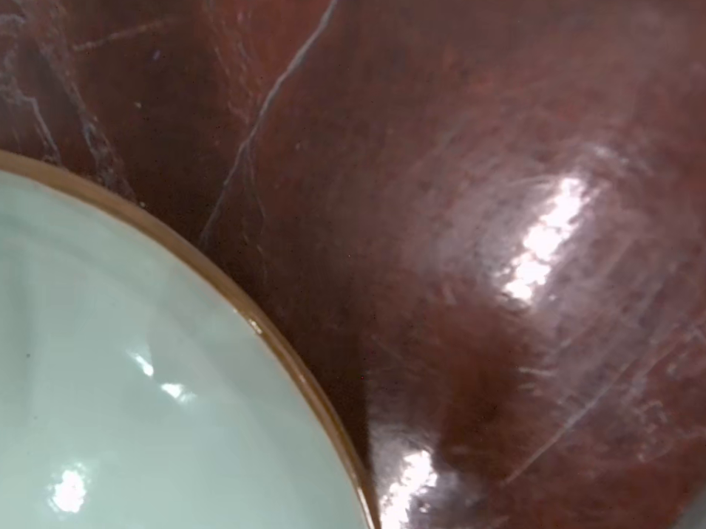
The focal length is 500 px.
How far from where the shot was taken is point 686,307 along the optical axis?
117mm

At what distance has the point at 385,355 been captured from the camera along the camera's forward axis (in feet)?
0.38

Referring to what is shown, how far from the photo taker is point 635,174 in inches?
4.36

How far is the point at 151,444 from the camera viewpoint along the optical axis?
11.0 cm

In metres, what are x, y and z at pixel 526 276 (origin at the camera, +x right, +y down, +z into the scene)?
(0.033, 0.003, 0.114)

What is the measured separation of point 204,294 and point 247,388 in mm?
20

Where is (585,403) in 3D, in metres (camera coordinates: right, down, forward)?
(0.047, 0.028, 0.120)

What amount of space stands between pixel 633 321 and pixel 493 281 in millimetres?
27

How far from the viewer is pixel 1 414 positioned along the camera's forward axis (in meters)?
0.11

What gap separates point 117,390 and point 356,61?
0.09 metres

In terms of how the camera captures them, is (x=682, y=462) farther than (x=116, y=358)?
Yes

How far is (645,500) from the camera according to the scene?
125 millimetres

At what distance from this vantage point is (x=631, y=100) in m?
0.11

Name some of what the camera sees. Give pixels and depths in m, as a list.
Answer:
- pale teal flower plate (22,436): 0.113 m

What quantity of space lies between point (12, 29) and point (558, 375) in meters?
0.14

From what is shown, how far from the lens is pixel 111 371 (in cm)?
10.5
